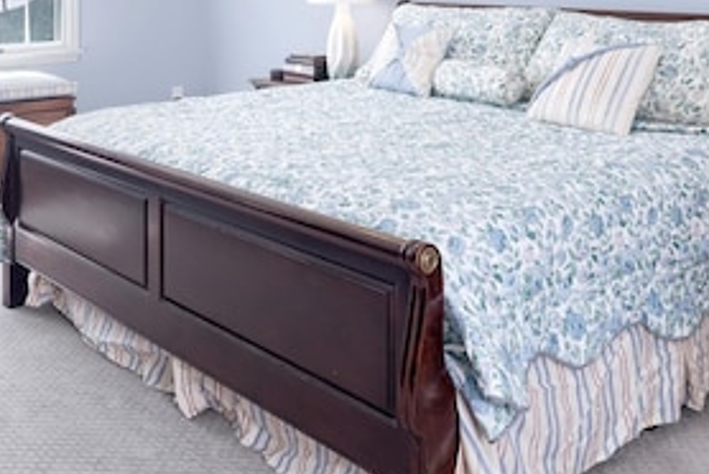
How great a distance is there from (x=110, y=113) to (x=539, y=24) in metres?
1.95

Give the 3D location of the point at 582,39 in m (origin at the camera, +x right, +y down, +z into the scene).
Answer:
(0.93, -0.82, 3.96)

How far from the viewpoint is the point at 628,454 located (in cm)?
282

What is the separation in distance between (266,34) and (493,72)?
2.57m

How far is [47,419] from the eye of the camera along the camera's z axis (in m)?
2.91

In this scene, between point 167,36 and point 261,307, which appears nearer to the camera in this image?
point 261,307

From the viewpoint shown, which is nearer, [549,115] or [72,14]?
[549,115]

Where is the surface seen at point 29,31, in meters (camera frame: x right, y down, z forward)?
(-2.10, -1.32, 5.94)

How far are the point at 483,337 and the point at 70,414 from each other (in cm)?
141

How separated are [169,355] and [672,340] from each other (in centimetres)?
149

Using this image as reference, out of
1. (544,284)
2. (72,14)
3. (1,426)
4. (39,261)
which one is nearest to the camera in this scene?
(544,284)

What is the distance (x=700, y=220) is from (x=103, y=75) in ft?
14.3

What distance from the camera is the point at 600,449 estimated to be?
2680mm

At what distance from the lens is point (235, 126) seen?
340 centimetres

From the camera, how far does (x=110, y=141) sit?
3.23 m

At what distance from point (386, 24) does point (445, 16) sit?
0.95 m

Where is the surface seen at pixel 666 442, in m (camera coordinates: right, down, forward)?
(0.88, 0.57, 2.90)

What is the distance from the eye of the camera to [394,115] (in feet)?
12.3

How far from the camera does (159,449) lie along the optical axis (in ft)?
9.07

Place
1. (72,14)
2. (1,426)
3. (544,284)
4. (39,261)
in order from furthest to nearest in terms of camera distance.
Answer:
(72,14) > (39,261) > (1,426) > (544,284)

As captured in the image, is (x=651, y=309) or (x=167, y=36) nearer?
(x=651, y=309)

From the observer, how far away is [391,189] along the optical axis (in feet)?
8.27

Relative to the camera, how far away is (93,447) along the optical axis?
276cm
